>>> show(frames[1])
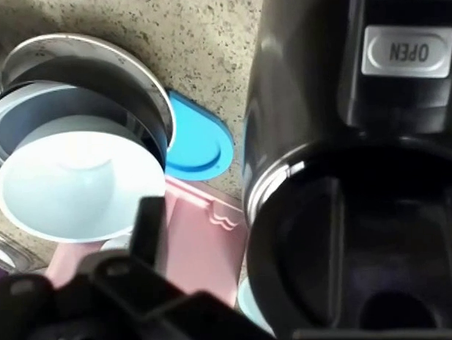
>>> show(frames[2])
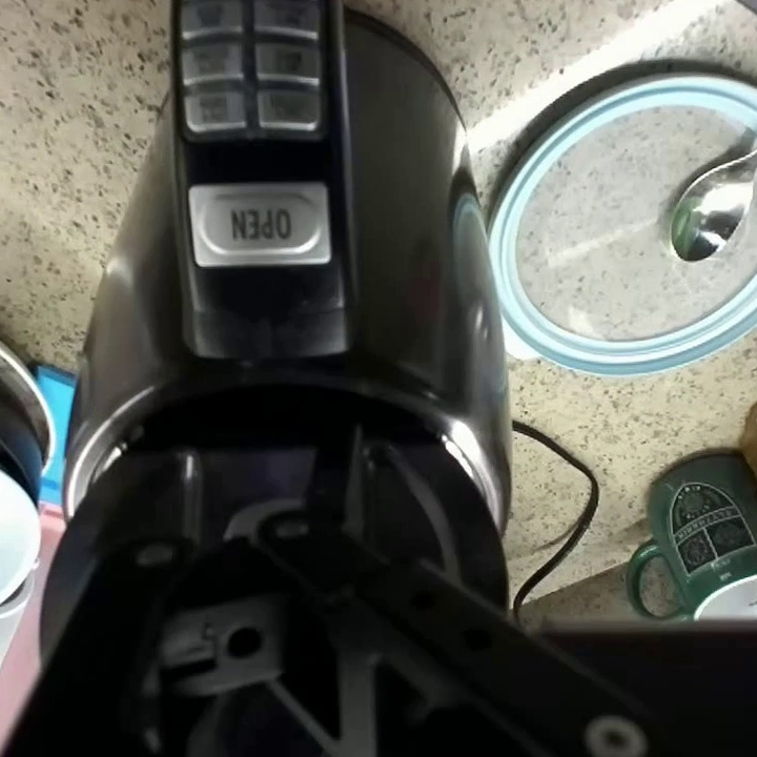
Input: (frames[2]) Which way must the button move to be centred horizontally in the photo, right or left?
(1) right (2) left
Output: (1) right
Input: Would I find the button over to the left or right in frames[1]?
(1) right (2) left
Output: (1) right
